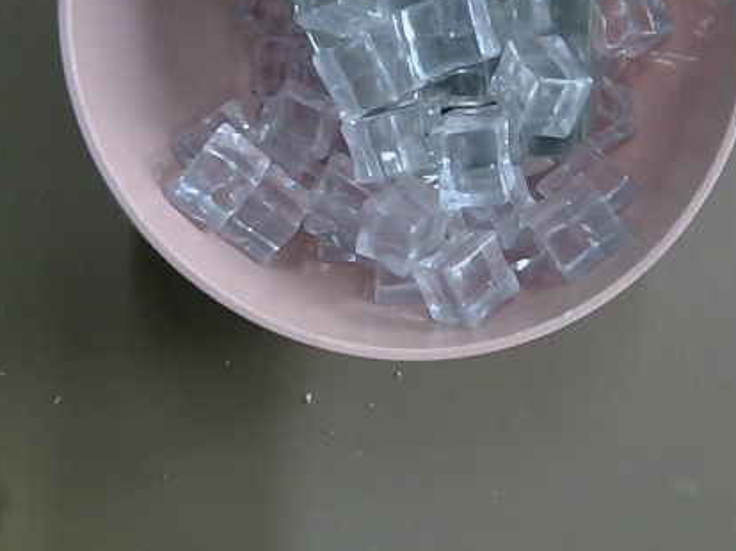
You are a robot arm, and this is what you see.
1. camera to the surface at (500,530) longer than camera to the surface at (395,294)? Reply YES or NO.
YES
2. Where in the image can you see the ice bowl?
(404,89)
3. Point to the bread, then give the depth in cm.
not in the image
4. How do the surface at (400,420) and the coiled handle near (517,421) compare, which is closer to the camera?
not in view
